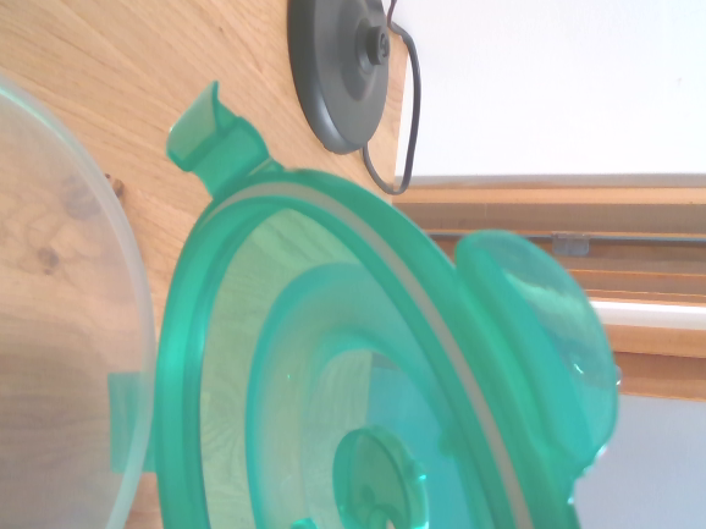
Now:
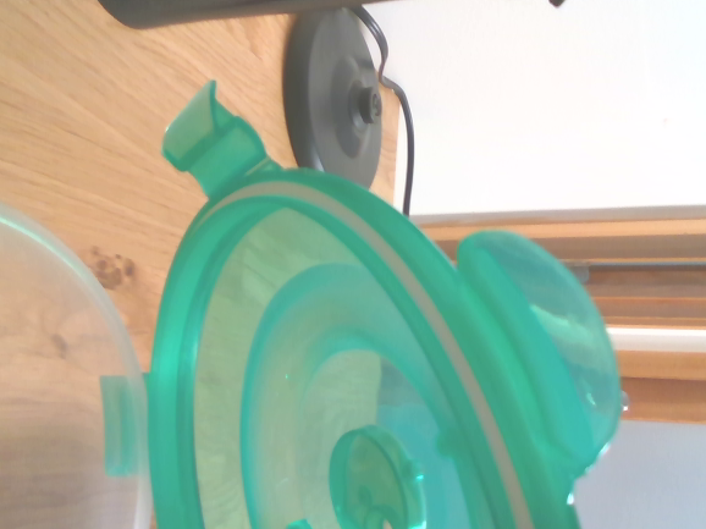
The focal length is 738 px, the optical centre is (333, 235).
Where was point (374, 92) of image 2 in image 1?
[382, 31]
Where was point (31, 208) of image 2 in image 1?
[16, 114]
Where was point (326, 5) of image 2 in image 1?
out of view
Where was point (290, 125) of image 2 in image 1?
[293, 60]
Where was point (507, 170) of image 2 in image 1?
[514, 129]
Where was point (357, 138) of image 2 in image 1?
[362, 80]
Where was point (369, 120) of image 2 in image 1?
[376, 61]
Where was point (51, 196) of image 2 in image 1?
[38, 103]
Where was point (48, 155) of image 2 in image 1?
[35, 60]
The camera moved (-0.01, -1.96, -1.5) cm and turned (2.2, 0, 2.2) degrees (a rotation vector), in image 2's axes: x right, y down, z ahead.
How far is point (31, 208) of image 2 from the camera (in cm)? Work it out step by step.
Same point in image 1: (16, 114)
Lens distortion: small
Without the rotation = (16, 114) rotated by (-2.2, 0, -2.2) degrees = (14, 155)
Shift in y = 155 - 208 = -53 px
Pixels from centre = 155 - 235 = -80 px
Depth = (focal length × move down - pixels from centre × move ahead) / shift = (738 × (-1.96) - (-80) × (-1.5)) / (-53) = (-1446.48 - 120) / (-53) = -1566.48 / (-53) = 29.6 cm
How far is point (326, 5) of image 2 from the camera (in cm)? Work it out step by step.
Same point in image 1: out of view, so can't triangulate
Depth ≈ 31.5 cm
